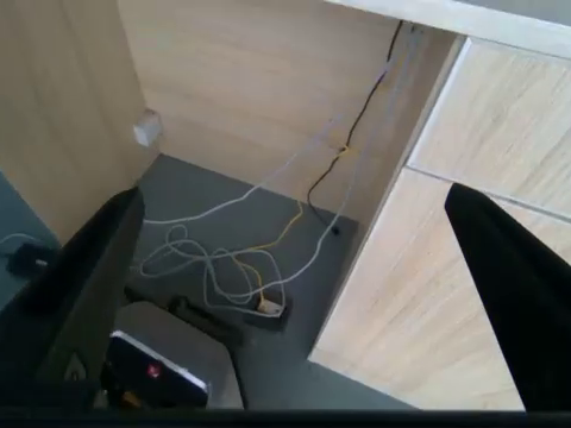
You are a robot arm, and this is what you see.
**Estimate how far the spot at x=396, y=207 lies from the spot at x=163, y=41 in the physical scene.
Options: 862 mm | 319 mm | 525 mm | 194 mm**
862 mm

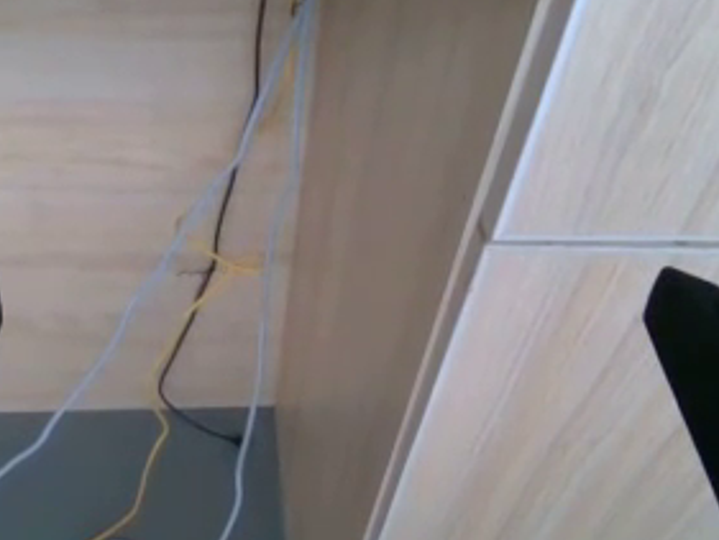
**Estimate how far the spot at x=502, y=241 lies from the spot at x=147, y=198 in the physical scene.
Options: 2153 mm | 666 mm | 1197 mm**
666 mm

